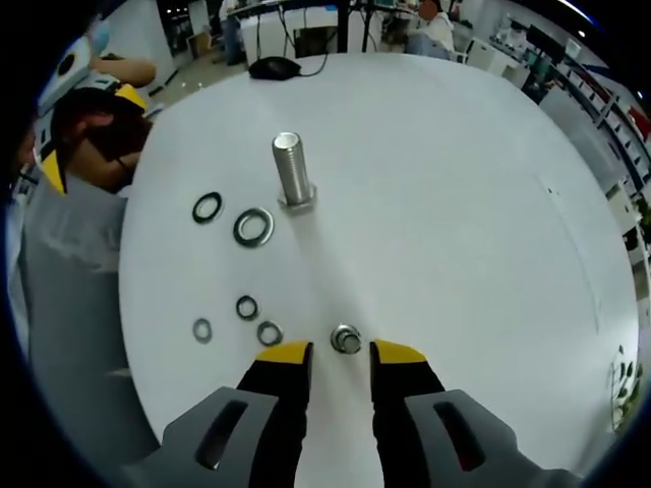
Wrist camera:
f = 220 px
Question: Planning a pinch grasp on the large bolt at (292, 171): how wide is it? Measure in inches.
Answer: To fit around the large bolt at (292, 171), the fingers should spread 0.7 inches.

Question: How far is the small upright bolt at (346, 339) from the large bolt at (292, 171)? Measure in inches.
Answer: The actual distance between the small upright bolt at (346, 339) and the large bolt at (292, 171) is close to 4.7 inches.

Question: Find the distance between the small upright bolt at (346, 339) and the camera. Measure in inches.
Answer: The small upright bolt at (346, 339) has a depth from the camera of 5.4 inches.

